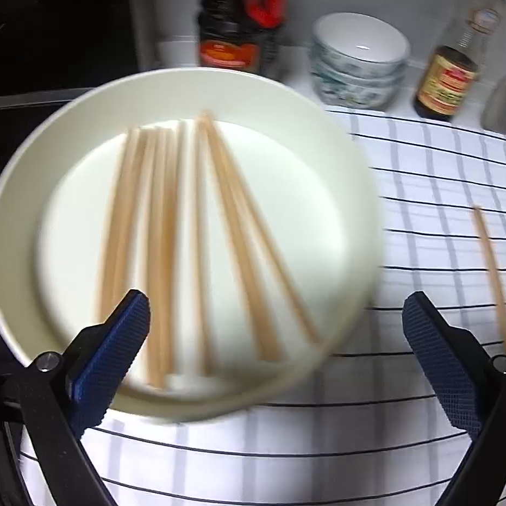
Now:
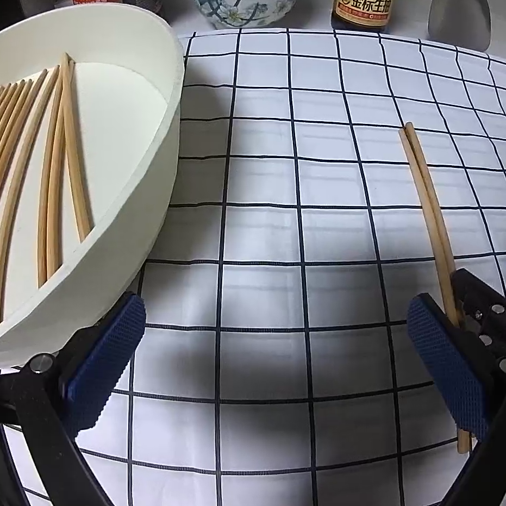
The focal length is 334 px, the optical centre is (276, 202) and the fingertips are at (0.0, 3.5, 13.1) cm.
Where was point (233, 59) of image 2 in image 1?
[353, 140]
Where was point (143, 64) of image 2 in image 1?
[294, 142]
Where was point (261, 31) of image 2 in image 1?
[368, 114]
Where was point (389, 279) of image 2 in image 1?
[469, 318]
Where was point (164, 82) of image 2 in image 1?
[320, 163]
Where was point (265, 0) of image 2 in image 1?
[379, 91]
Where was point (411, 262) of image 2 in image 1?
[480, 307]
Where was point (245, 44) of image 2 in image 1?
[361, 127]
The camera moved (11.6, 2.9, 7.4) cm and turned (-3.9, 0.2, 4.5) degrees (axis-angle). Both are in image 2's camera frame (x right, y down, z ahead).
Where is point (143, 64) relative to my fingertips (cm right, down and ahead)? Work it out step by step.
Match in image 1: (294, 142)
Lens distortion: too large to triangulate
Depth ≈ 22.9 cm
Right of the camera ≈ -10.3 cm
Down from the camera ≈ -10.6 cm
From the fingertips = (right, down, depth) - fingertips = (-10.3, -10.6, 22.9) - (0.0, 3.5, 13.1) = (-10.3, -14.1, 9.8) cm
Between the fingers? no
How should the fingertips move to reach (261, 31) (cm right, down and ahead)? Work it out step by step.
Match in image 1: (368, 114)
Lens distortion: too large to triangulate
Depth ≈ 29.8 cm
Right of the camera ≈ -1.5 cm
Down from the camera ≈ -16.7 cm
From the fingertips = (right, down, depth) - fingertips = (-1.5, -16.7, 29.8) - (0.0, 3.5, 13.1) = (-1.5, -20.2, 16.7) cm
Between the fingers? no
